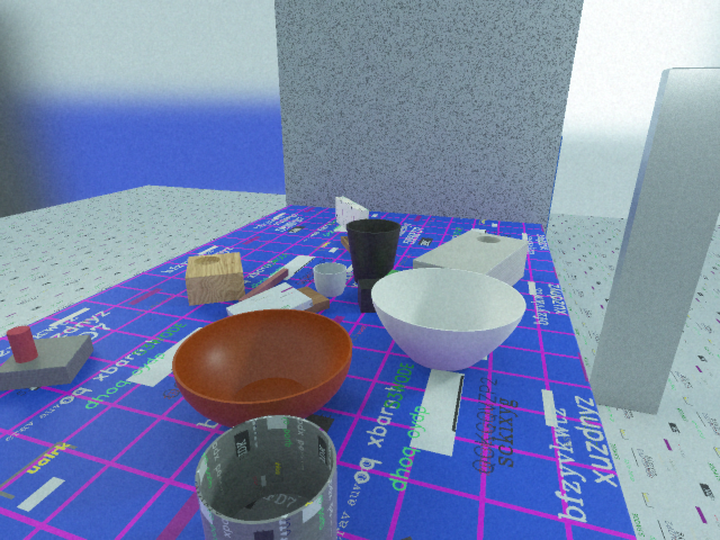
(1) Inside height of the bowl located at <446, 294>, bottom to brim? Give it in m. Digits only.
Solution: 0.064
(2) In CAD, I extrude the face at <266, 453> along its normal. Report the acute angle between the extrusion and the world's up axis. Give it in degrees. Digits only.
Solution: 89
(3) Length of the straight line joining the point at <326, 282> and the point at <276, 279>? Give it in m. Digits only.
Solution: 0.095
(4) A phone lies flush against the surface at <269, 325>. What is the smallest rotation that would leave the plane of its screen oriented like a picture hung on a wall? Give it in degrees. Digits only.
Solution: 19
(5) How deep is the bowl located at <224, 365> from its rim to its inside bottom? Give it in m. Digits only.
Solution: 0.054
